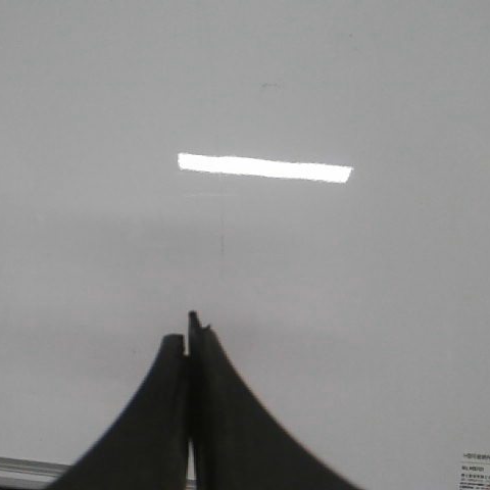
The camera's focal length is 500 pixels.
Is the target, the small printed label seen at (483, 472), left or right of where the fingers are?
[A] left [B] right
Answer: B
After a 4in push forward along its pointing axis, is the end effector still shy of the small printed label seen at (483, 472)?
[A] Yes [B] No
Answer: A
